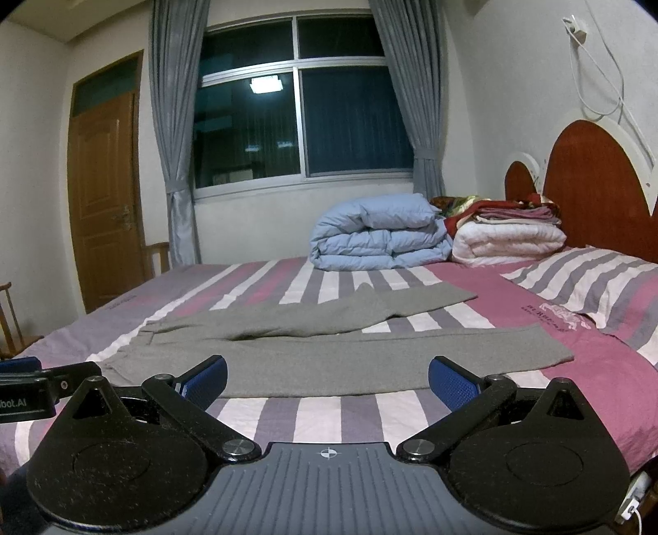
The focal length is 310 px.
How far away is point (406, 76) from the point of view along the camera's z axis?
1.715 m

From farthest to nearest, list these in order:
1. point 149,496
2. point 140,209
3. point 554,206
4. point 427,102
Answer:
point 140,209
point 427,102
point 554,206
point 149,496

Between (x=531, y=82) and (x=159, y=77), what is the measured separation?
2.481 meters

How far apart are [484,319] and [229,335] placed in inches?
21.57

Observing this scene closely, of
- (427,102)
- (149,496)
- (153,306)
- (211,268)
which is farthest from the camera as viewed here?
(427,102)

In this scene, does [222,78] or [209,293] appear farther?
[222,78]

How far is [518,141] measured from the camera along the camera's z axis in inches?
52.55

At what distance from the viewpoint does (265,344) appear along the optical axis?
0.572 m

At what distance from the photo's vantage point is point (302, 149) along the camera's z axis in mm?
2009

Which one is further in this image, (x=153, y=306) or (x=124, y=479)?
(x=153, y=306)

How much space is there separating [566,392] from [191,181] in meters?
2.324

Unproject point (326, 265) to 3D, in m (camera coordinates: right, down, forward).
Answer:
(-0.006, -0.079, 1.162)

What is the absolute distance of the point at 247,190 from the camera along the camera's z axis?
2.064 meters

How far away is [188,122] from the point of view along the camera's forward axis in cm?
180.8

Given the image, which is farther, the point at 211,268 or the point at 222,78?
the point at 222,78

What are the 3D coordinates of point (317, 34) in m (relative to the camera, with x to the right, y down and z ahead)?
(-0.081, -1.935, 1.780)

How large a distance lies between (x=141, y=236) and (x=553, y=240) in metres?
2.664

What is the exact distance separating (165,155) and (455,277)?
6.572ft

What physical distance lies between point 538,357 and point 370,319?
35.7 cm

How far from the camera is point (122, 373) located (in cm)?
47.6

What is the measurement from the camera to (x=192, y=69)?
1694 millimetres

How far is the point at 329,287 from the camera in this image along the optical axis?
3.051ft

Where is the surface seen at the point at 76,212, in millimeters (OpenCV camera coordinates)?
(-2259, -657, 2019)
